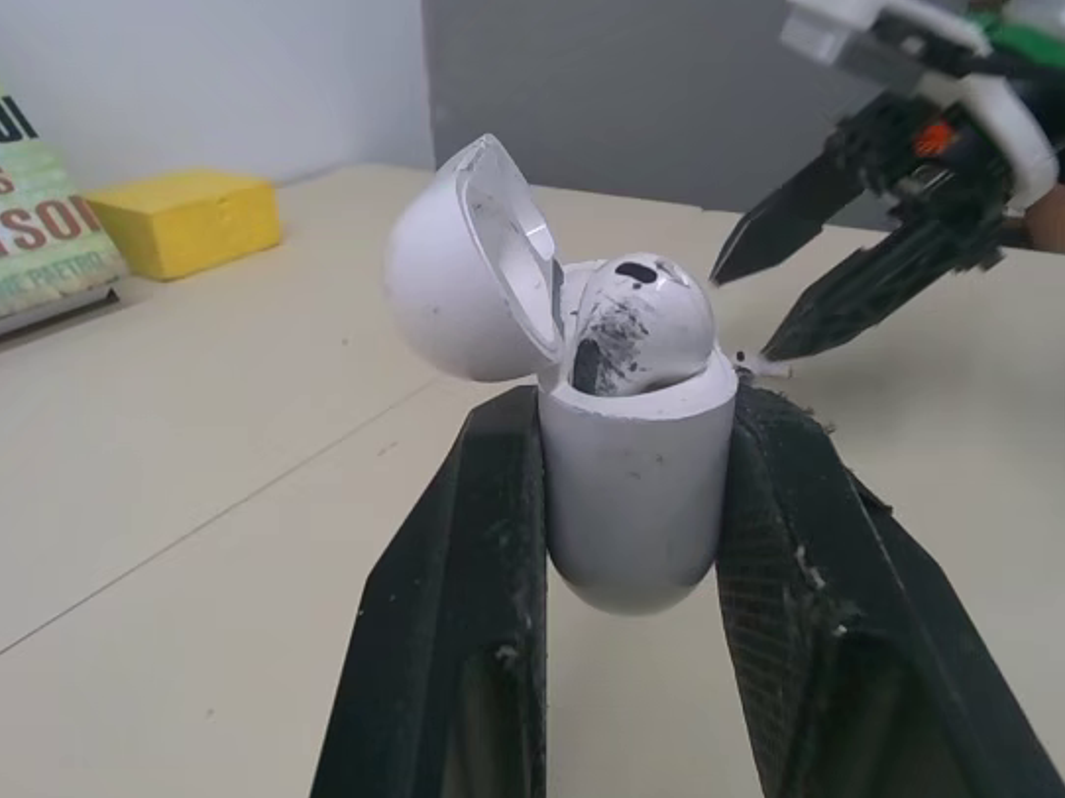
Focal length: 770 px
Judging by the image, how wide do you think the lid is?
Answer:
0.8 inches
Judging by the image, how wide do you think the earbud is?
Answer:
0.5 inches
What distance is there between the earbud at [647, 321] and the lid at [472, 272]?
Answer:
0.7 inches
